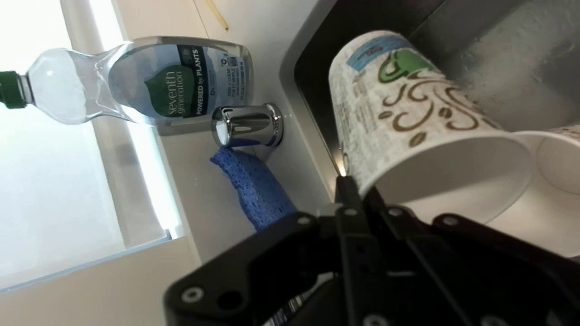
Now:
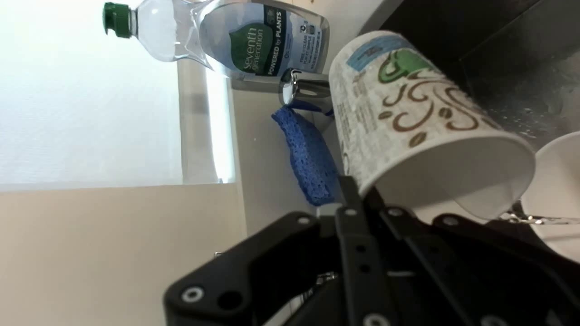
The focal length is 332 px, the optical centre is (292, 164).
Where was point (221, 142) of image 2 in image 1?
[159, 192]
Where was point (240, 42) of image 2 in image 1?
[159, 89]
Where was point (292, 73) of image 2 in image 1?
[224, 112]
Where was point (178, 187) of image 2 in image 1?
[120, 259]
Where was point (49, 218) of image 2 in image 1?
out of view
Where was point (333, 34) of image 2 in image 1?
[256, 61]
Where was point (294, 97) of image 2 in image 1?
[231, 136]
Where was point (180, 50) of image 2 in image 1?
[92, 108]
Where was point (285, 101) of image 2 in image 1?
[222, 141]
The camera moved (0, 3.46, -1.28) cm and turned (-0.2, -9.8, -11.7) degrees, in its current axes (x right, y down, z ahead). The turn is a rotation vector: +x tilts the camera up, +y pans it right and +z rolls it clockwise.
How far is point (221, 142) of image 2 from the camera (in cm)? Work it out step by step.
Match in image 1: (159, 192)
Lens distortion: small
With the camera's turn undone = (159, 192) rotated by (0.2, 9.8, 11.7) degrees = (218, 169)
Shift in y = 169 − 142 = 27 px
Pixels from centre = 169 − 164 = 5 px
Depth = (focal length × move down − pixels from centre × move ahead) ÷ shift = (332 × 3.46 − 5 × (-1.28)) ÷ 27 = (1148.72 − (-6.4)) ÷ 27 = 1155.12 ÷ 27 = 42.8 cm
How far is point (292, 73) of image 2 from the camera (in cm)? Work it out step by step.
Match in image 1: (224, 112)
Lens distortion: small
With the camera's turn undone = (224, 112) rotated by (0.2, 9.8, 11.7) degrees = (293, 105)
Shift in y = 105 − 73 = 32 px
Pixels from centre = 105 − 164 = -59 px
Depth = (focal length × move down − pixels from centre × move ahead) ÷ shift = (332 × 3.46 − (-59) × (-1.28)) ÷ 32 = (1148.72 − 75.52) ÷ 32 = 1073.2 ÷ 32 = 33.5 cm
